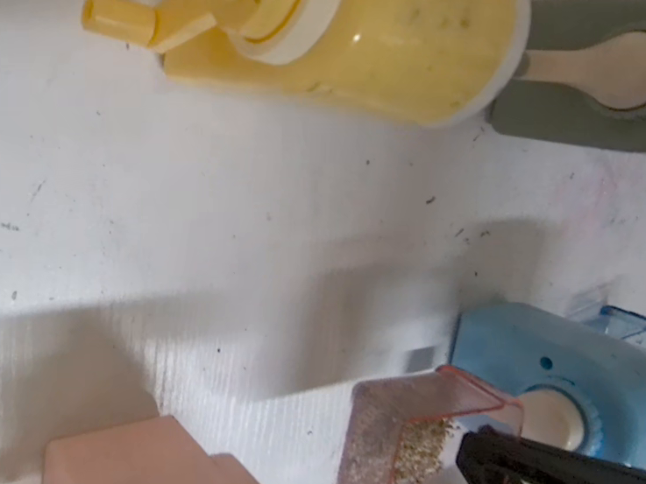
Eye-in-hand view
### I'd like to know which is nearer the camera: pixel x=208, y=178 or pixel x=511, y=198.
1. pixel x=511, y=198
2. pixel x=208, y=178
2.

### nearer the camera? pixel x=106, y=19 or pixel x=306, y=166
1. pixel x=306, y=166
2. pixel x=106, y=19
2.

### what depth is pixel x=632, y=383 at
1. 30.2 centimeters
2. 13.8 centimeters
1.

### How much distance separates the camera from pixel x=568, y=223?
1. 39.2 centimeters
2. 96.8 centimeters
3. 25.0 centimeters
4. 61.6 centimeters
1.

### Distance of pixel x=631, y=438 from the lens?
1. 29.4 centimeters
2. 56.6 centimeters
1.

